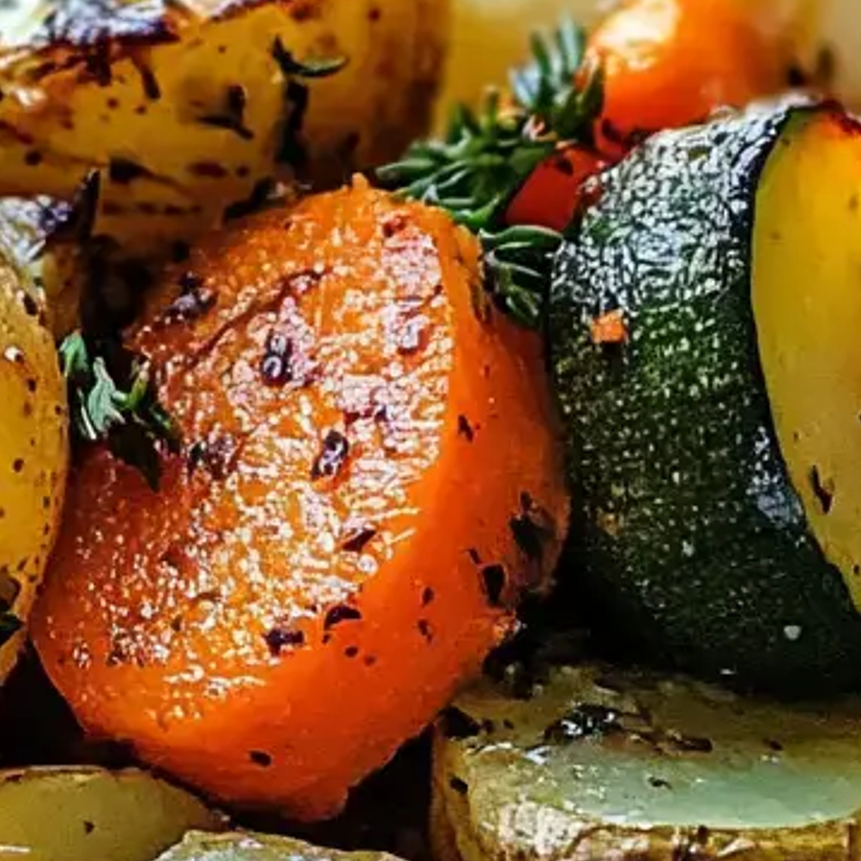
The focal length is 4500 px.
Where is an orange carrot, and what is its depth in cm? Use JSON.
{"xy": [308, 507], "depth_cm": 28.1}
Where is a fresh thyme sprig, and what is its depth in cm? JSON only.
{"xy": [507, 164], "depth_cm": 29.1}
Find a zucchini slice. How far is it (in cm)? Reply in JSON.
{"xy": [799, 399], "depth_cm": 27.7}
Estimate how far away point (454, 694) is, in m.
0.283
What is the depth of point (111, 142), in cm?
29.3
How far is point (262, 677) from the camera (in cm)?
27.6
